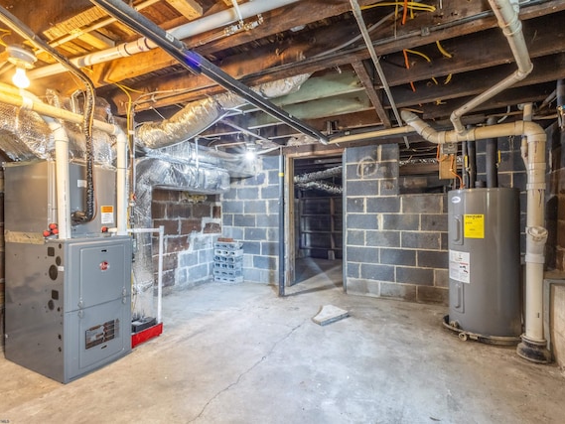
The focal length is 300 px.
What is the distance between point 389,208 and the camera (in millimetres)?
3775

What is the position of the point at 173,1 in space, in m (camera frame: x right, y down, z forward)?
(-0.52, -1.00, 1.44)

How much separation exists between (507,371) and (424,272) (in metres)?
1.59

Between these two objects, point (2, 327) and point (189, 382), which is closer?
point (189, 382)

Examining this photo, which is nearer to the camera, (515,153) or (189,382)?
(189,382)

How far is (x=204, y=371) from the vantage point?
6.81 ft

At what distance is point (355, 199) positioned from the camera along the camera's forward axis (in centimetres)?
398

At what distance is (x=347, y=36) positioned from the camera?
171 centimetres

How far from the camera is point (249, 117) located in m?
3.22

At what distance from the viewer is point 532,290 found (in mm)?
2260

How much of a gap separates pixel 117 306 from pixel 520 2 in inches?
116

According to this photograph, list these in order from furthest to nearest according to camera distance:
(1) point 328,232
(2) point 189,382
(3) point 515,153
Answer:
(1) point 328,232 > (3) point 515,153 > (2) point 189,382

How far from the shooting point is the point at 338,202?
24.2 ft

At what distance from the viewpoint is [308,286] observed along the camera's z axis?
4.46 meters

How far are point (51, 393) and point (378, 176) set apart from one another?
11.9 feet

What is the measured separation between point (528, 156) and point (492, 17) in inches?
53.2

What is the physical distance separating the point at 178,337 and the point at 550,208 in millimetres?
3544

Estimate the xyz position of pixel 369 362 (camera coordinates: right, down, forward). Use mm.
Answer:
(633, 1094, 2192)

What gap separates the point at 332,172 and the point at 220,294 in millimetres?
2966

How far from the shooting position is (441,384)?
1.91m

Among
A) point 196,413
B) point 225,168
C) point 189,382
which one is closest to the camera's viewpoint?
point 196,413

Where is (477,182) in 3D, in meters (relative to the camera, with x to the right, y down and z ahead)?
(1.69, -0.26, 2.62)
